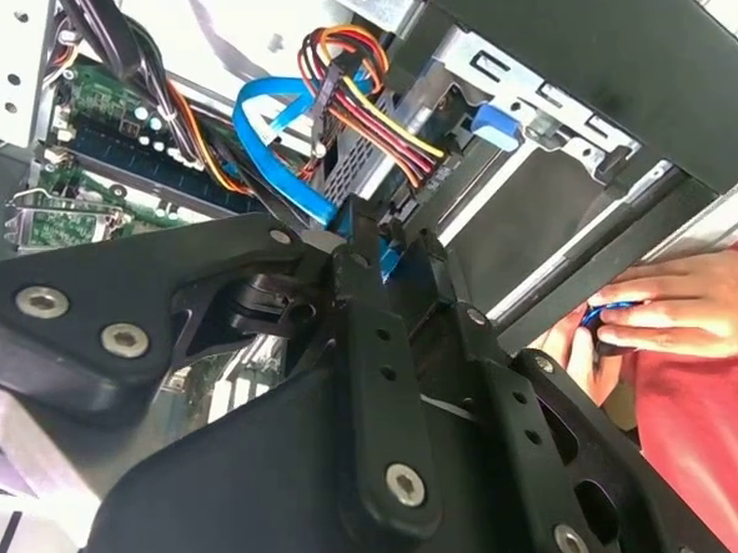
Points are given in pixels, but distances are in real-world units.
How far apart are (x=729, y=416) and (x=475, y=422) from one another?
0.70 metres

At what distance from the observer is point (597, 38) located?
0.14 m

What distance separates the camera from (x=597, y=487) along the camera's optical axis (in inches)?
3.91

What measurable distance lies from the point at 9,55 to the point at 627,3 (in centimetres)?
17.5

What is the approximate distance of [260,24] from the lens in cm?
29.1

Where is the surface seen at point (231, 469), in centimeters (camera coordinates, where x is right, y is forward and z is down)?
(-1.8, 6.4, 2.5)

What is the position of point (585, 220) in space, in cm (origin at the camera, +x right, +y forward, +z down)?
(8.7, 20.2, -2.3)

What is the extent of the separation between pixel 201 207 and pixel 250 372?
226mm

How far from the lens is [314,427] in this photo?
76 mm

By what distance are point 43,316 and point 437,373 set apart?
8.1cm

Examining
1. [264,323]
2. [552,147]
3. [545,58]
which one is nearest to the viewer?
[264,323]

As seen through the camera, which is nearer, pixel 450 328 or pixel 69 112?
pixel 450 328

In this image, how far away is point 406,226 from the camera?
0.21m

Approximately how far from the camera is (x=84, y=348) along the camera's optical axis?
0.06m

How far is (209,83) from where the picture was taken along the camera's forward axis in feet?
1.02

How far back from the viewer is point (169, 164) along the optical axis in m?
0.32

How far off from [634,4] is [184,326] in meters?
0.14

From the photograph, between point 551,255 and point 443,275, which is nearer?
point 443,275

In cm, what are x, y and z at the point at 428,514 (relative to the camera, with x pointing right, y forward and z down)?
(0.8, 6.3, 3.0)

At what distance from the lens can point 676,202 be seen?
184 mm

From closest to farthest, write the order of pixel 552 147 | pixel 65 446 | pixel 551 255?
pixel 65 446 → pixel 552 147 → pixel 551 255
